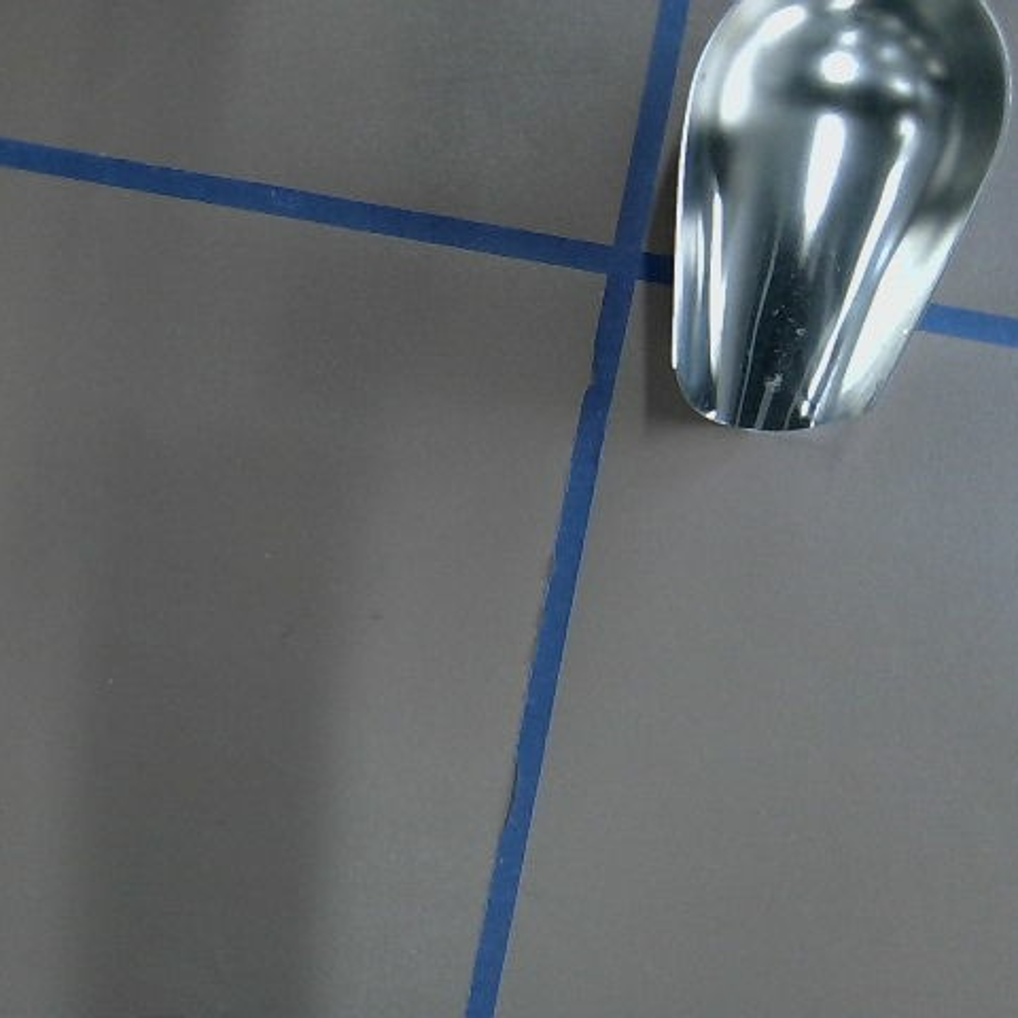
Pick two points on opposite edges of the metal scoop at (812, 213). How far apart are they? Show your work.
Actual size ~ 9.0 cm
Endpoints: (677, 209), (966, 219)
Apparent size = sqrt((966 - 677)**2 + (219 - 209)**2) = 289 px
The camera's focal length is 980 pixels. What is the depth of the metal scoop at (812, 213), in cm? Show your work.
Depth = focal length * actual size / apparent size = 980 * 9.0 / 289 = 30.5 cm
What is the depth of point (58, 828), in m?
0.354
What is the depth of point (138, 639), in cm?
35.3
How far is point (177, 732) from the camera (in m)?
0.353
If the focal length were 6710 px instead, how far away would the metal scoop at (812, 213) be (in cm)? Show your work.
Depth = focal length * actual size / apparent size = 6710 * 9.0 / 289 = 209.0 cm
